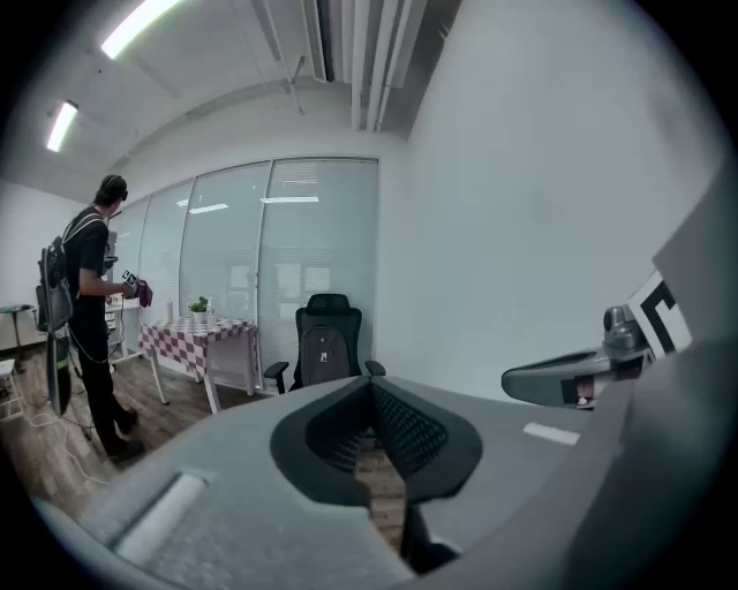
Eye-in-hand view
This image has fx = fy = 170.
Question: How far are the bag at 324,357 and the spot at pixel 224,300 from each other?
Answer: Around 4.1ft, point to point.

